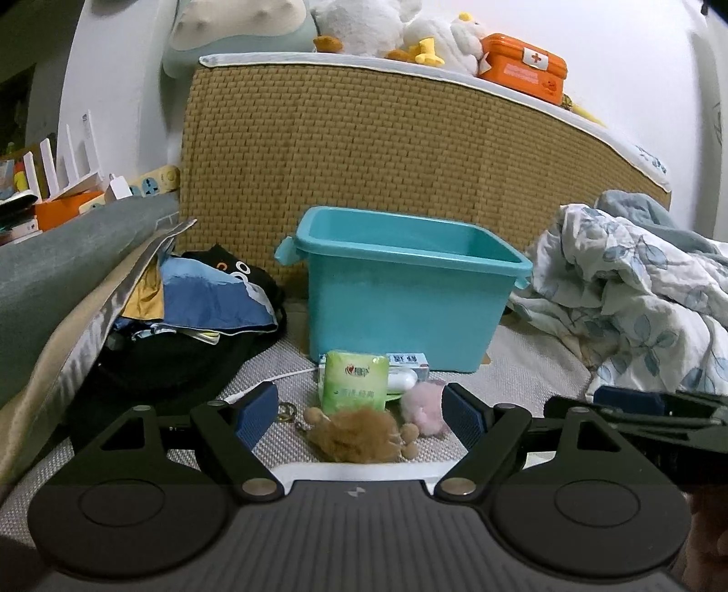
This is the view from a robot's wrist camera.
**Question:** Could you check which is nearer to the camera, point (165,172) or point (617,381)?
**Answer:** Point (617,381)

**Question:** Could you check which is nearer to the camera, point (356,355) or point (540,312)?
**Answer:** Point (356,355)

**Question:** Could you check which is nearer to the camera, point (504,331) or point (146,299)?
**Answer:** Point (146,299)

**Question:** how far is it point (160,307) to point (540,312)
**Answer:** 52.9 centimeters

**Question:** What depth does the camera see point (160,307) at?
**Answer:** 32.3 centimeters

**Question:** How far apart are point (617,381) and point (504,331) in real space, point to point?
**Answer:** 21.5 centimeters

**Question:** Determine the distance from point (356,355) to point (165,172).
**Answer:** 55.5 centimeters

